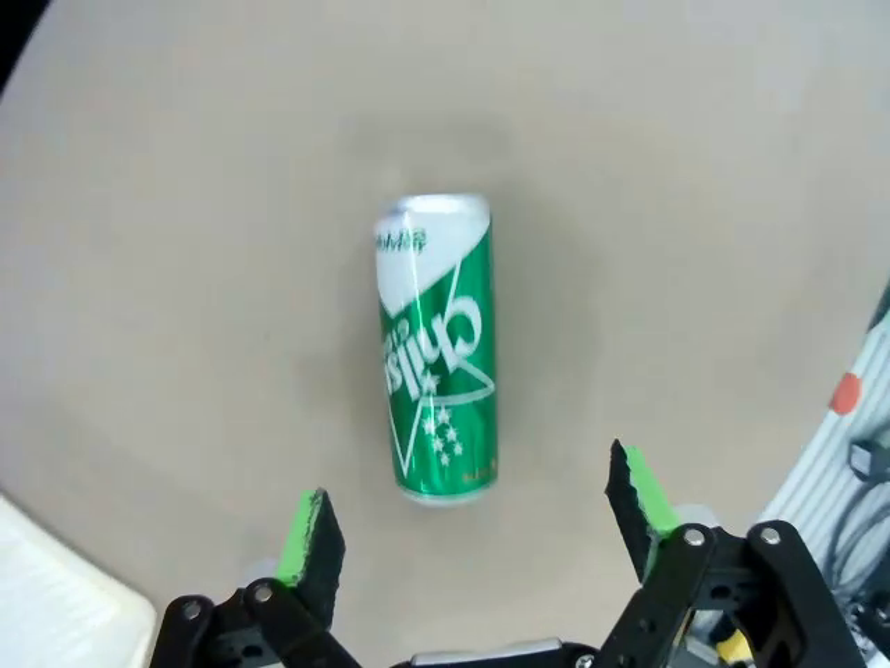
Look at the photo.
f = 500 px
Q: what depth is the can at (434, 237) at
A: 19.3cm
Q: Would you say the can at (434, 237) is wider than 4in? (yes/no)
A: no
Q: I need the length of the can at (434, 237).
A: 13.3cm
